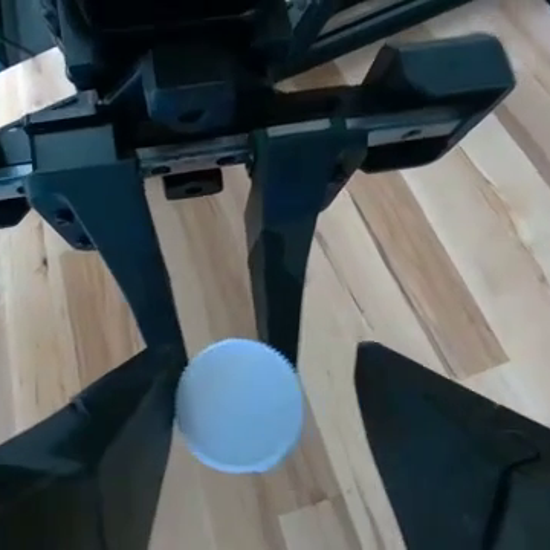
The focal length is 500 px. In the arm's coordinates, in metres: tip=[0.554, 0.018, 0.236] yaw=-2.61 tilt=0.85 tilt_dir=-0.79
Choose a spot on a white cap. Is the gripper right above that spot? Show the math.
White cap: at (239, 391)
Where the gripper would land: (276, 365)
Gap right in the image ≈ -0.007 m
Gap up in the image ≈ -0.008 m
Image right, in the arm's axes = (cos(yaw), sin(yaw)) = (cos(-2.61), sin(-2.61)) = (-0.862, -0.507)
Image up, in the arm's axes = (-sin(yaw), cos(yaw)) = (0.507, -0.862)
Move = gap right × image right + gap up × image up = -0.007 × (-0.862, -0.507) + (-0.008) × (0.507, -0.862) = (0.002, 0.010) m
Target = tip + move = (0.554, 0.018) + (0.002, 0.010) = (0.556, 0.028) m
Distance to move = √(0.002² + 0.010²) = 0.010 m
Lined up (within 0.02 m)? 0.010 < 0.02, so yes
